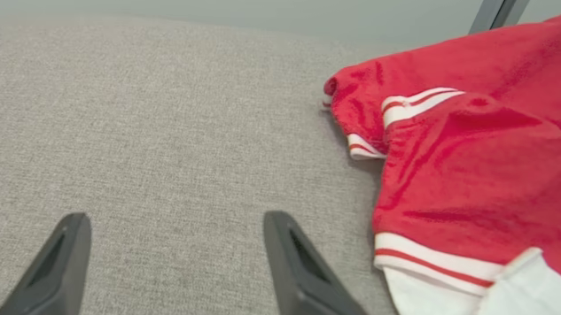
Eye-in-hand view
**Question:** Tell me by how much the garment at (560, 157) is farther from the camera than point (401, 300).
**Answer:** 3.6 cm.

**Question:** Estimate the distance between the camera and point (385, 130).
**Answer:** 24.0 cm.

**Question:** Given point (307, 125) and point (89, 43), return the one closer to the camera.
**Answer:** Point (307, 125).

**Question:** need distance the garment at (560, 157) to point (89, 43)
**Answer:** 32.8 cm.

**Question:** Quick check: how far is point (307, 125) from point (317, 283)?
**Answer:** 20.9 cm.

**Question:** Give me the depth of point (114, 57).
**Answer:** 33.6 cm.

**Question:** Which is more close to camera, point (309, 123) or point (317, 283)?
**Answer:** Point (317, 283).

